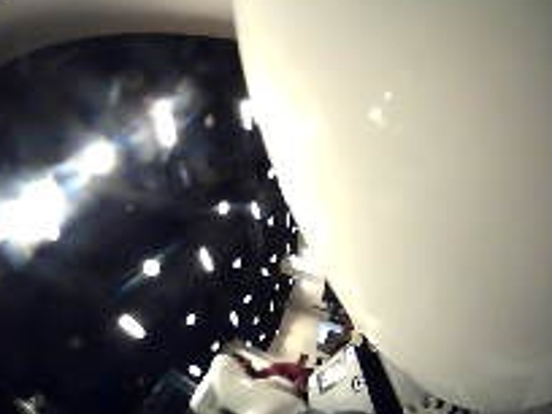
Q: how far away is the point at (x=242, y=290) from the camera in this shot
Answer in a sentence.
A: The camera sees the point at (x=242, y=290) at a depth of 5.40 m.
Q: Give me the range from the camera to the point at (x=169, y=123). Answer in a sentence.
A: The picture puts the point at (x=169, y=123) at a depth of 2.40 m.
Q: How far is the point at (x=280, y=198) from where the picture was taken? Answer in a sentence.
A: From the viewpoint of this photo, the point at (x=280, y=198) is 5.91 m away.
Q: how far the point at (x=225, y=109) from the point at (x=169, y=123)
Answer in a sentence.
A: From the point at (x=225, y=109) to the point at (x=169, y=123) it is 1.31 m.
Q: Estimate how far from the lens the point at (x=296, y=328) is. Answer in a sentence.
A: The distance between the lens and the point at (x=296, y=328) is 6.40 m.
